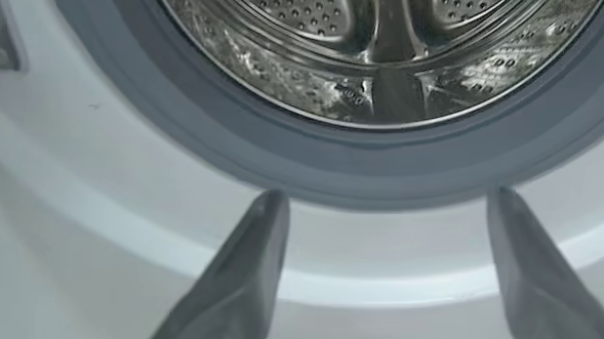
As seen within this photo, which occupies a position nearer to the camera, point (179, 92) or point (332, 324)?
point (179, 92)

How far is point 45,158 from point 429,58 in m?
0.481

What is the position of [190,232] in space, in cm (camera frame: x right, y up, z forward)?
(-7.6, -4.5, 37.1)

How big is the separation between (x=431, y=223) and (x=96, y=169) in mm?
219

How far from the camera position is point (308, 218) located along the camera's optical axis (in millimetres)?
353

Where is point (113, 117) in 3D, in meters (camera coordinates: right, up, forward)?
(-0.107, 0.030, 0.317)

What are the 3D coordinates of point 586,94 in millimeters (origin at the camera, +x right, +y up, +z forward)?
(168, 45, 277)

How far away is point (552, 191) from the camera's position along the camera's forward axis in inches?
12.42

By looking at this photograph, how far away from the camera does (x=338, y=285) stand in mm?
379

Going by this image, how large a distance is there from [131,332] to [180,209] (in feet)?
0.419

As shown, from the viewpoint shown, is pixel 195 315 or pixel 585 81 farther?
pixel 585 81

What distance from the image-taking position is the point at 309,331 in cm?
40.0

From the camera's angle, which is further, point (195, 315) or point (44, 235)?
point (44, 235)

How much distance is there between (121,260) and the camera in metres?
0.364

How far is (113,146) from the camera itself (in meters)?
0.331

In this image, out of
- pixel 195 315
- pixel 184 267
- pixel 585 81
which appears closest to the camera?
pixel 195 315

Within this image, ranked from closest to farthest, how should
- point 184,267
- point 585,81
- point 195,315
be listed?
point 195,315 < point 585,81 < point 184,267

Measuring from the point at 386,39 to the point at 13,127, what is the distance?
18.47 inches

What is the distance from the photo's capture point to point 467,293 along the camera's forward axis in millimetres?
358

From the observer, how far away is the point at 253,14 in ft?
2.212

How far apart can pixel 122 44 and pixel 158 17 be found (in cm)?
6.8

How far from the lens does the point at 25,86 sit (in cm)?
31.0

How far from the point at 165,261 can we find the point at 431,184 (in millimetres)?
187
